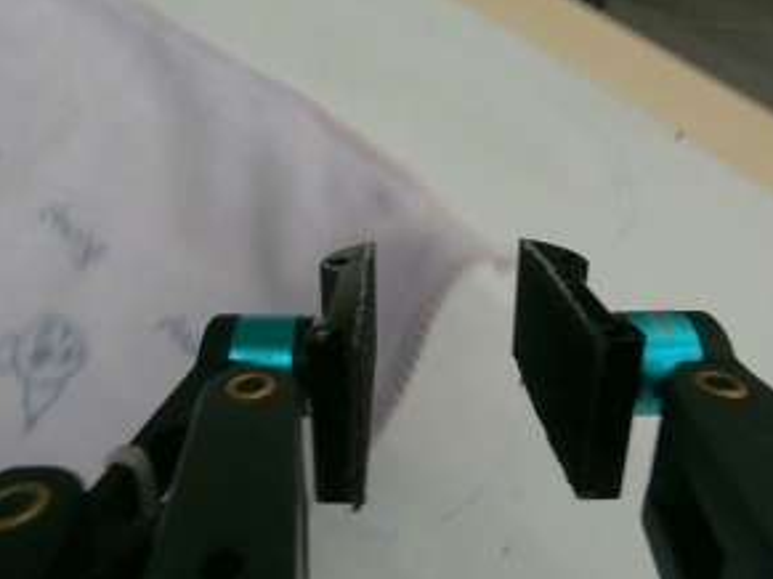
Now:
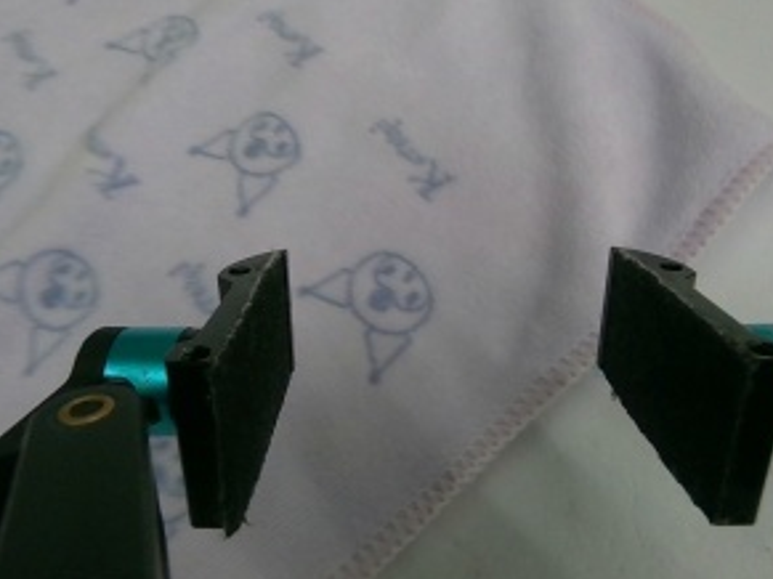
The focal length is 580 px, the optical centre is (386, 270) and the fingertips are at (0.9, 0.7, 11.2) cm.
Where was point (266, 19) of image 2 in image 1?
[48, 219]
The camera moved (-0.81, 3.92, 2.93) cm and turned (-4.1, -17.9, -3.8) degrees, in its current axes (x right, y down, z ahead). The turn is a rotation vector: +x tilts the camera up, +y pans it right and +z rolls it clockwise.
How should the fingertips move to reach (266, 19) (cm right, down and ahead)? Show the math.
Match in image 1: (48, 219)
Lens distortion: small
Without the rotation = (48, 219) rotated by (4.1, 17.9, 3.8) degrees = (262, 171)
Shift in y = 171 − 19 = 152 px
Pixels from centre = 171 − 270 = -99 px
Depth = (focal length × move down − pixels from centre × move ahead) ÷ shift = (580 × 3.92 − (-99) × 2.93) ÷ 152 = (2273.6 − (-290.07)) ÷ 152 = 2563.67 ÷ 152 = 16.9 cm
Right of the camera = (x − centre x) × depth ÷ focal length = (266 − 386) × 16.9 ÷ 580 = -3.5 cm
Down from the camera = (y − centre y) × depth ÷ focal length = (19 − 270) × 16.9 ÷ 580 = -7.3 cm
From the fingertips = (right, down, depth) − fingertips = (-3.5, -7.3, 16.9) − (0.9, 0.7, 11.2) = (-4.4, -8.0, 5.7) cm
Would closing now pinch that exact spot? no
